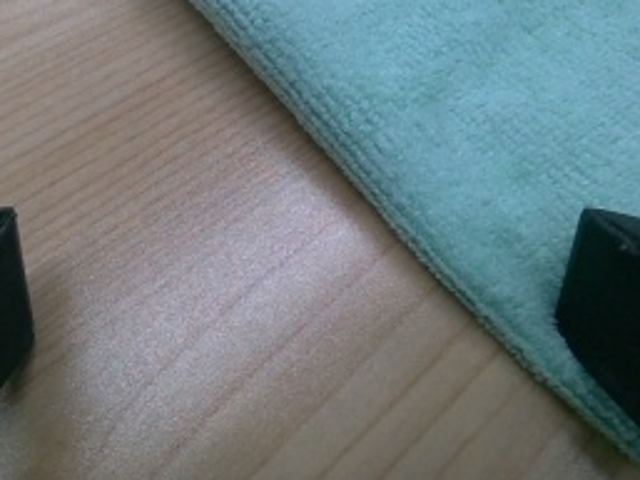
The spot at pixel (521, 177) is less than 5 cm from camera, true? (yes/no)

No

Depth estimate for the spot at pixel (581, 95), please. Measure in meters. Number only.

0.11

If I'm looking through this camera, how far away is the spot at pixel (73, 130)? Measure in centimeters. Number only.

11

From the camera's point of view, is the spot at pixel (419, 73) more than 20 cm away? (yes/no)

No

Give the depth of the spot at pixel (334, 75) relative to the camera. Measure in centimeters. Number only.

10

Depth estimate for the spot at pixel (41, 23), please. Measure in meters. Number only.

0.12

